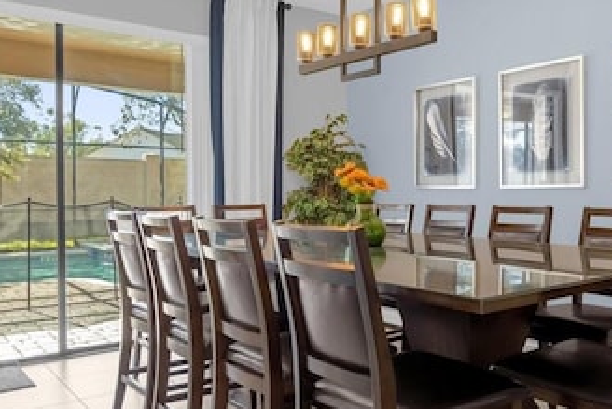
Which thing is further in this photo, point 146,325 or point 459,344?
point 146,325

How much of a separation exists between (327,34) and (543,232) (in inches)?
59.6

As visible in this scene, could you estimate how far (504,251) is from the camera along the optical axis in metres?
2.31

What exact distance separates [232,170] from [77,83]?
1.22m

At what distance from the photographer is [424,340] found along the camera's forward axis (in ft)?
7.37

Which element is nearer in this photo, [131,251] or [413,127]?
[131,251]

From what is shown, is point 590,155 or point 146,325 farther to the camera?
point 590,155

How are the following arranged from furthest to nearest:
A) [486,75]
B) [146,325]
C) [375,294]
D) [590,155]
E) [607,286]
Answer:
[486,75] → [590,155] → [146,325] → [607,286] → [375,294]

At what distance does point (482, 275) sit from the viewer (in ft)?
5.56

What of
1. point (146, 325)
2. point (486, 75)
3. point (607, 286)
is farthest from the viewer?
point (486, 75)

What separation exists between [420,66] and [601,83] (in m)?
1.63

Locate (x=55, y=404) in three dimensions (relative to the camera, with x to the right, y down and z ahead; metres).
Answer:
(-1.29, 1.05, 3.44)

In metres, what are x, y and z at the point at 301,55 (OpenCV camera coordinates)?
(-0.01, -0.81, 3.38)

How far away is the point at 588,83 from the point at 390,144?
1914 mm

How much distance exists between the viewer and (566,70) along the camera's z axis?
11.7 ft

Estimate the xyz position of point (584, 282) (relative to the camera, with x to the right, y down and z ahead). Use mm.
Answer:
(737, 207, 1515)

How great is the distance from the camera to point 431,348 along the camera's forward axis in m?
2.21

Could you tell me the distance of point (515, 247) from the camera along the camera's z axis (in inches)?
95.7

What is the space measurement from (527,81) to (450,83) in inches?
28.3

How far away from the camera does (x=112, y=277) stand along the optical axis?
487 centimetres

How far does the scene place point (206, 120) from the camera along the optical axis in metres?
4.89

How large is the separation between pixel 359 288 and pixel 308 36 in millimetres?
2264

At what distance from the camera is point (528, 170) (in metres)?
3.84
